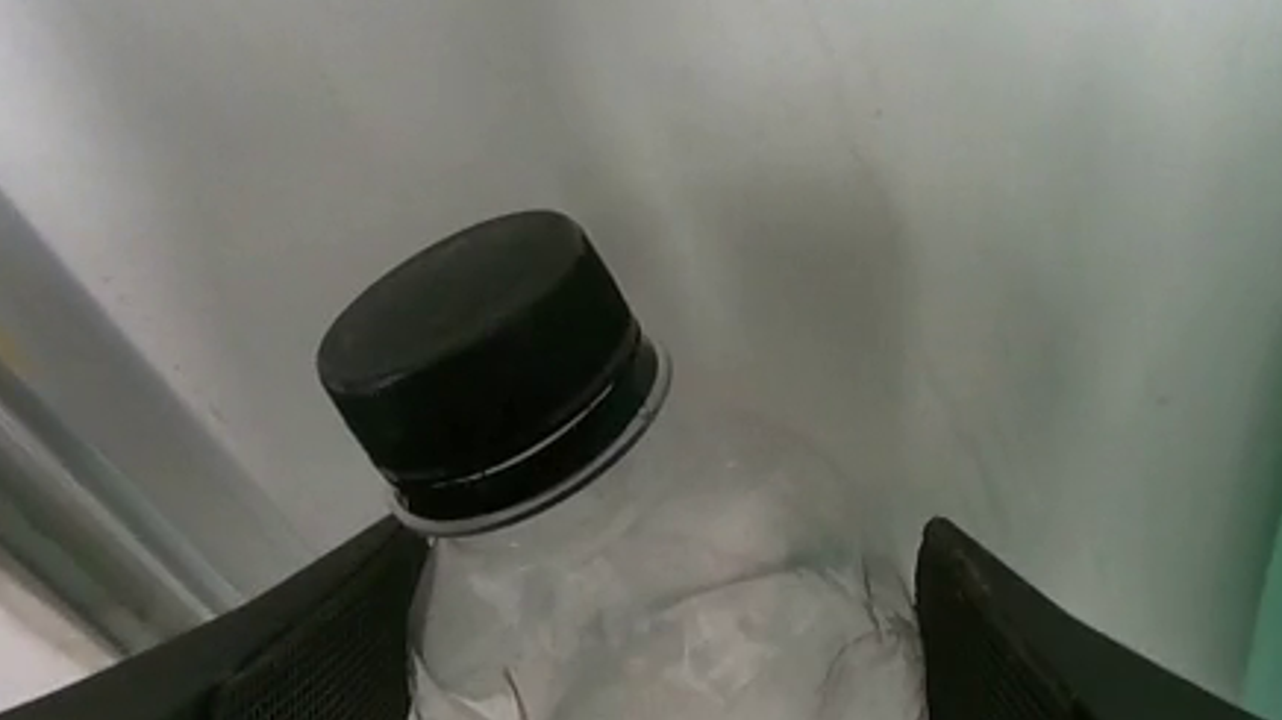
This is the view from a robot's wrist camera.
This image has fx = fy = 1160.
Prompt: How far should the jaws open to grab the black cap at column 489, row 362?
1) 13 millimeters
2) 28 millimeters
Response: 2

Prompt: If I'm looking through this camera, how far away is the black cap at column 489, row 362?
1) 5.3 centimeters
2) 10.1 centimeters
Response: 2

